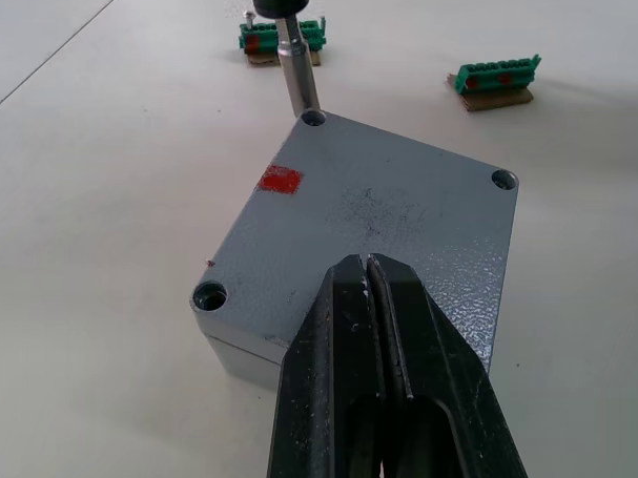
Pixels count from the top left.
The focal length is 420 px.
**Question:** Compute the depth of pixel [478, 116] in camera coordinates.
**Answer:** Maybe 24.5 cm.

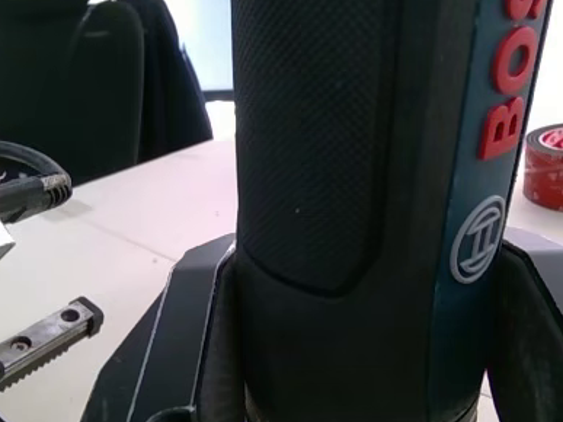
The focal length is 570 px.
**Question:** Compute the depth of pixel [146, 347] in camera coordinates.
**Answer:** Maybe 6.5 cm.

